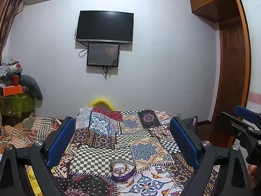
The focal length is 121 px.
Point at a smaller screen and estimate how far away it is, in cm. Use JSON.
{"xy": [102, 54], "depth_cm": 143.7}
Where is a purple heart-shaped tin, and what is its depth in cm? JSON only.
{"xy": [122, 170], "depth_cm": 36.2}
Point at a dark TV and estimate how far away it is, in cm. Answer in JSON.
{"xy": [105, 26], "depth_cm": 139.1}
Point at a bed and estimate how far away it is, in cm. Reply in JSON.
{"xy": [153, 181], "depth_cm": 28.3}
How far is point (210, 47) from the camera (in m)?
1.694
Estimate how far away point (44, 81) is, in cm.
143.7
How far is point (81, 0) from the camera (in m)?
1.349
